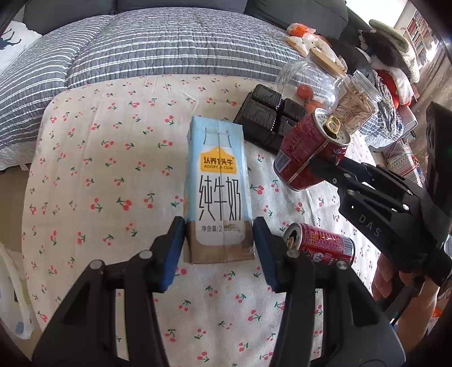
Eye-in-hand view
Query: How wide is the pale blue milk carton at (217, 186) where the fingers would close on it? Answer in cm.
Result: That'd be about 4.5 centimeters.
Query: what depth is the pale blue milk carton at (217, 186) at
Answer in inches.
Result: It's 4.6 inches away.
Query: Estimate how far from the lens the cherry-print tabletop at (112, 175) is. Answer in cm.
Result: Roughly 17.5 centimeters.
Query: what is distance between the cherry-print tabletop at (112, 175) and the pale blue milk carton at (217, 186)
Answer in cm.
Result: Approximately 13.5 centimeters.
